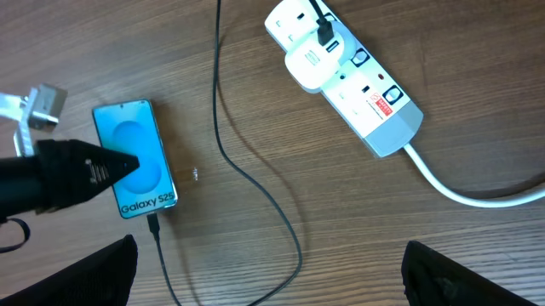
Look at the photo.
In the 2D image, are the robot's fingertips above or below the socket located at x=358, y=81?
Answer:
below
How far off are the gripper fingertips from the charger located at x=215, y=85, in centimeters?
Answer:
29.3
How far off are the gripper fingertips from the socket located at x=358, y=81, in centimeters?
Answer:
24.9
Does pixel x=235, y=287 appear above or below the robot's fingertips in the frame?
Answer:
below
